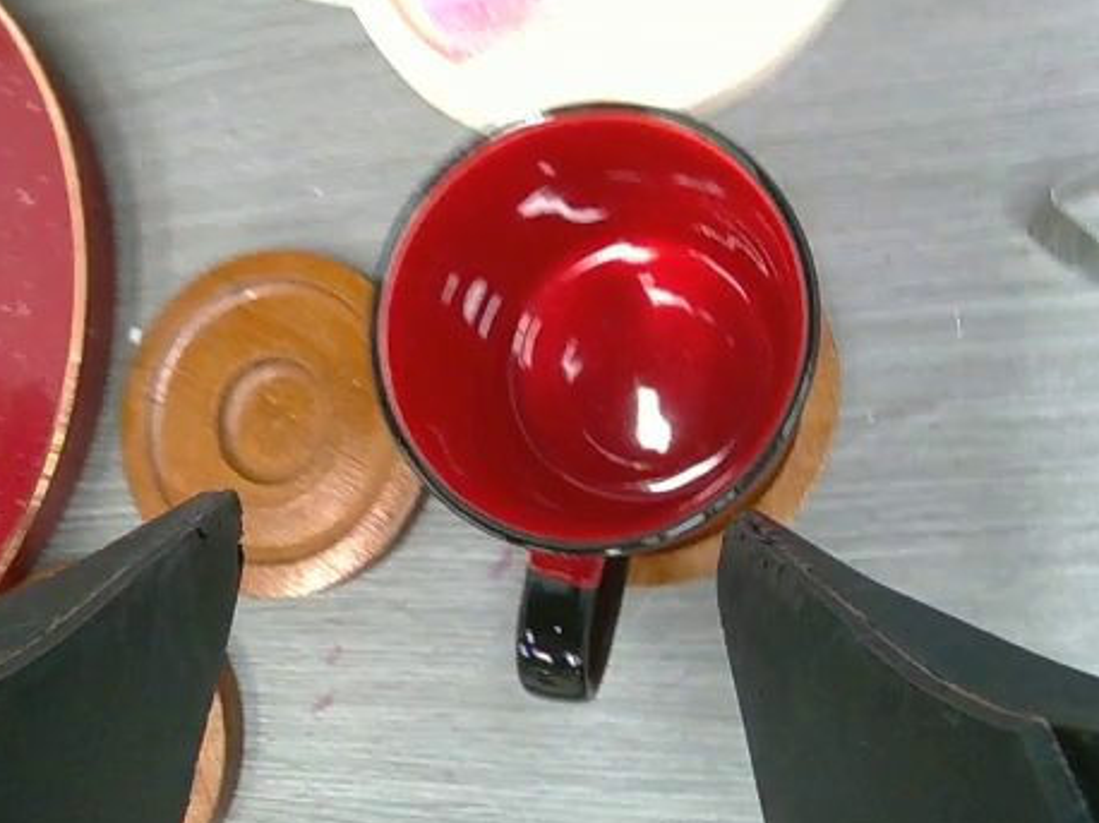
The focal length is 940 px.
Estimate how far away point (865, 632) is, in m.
0.094
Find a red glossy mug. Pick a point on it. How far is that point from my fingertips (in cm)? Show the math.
Where the fingertips would meet: at (473, 527), depth ≈ 14.9 cm
Red glossy mug: at (596, 301), depth ≈ 25.7 cm
Forward = object depth - fingertip depth = 25.7 - 14.9 = 10.8 cm
Right of the fingertips ≈ 3.1 cm
Down from the fingertips ≈ -4.9 cm
Straight-line distance = sqrt(forward^2 + right^2 + down^2) = sqrt(10.8^2 + 3.1^2 + (-4.9)^2) = 12.3 cm
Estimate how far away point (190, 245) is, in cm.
31.9
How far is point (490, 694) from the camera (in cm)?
27.9
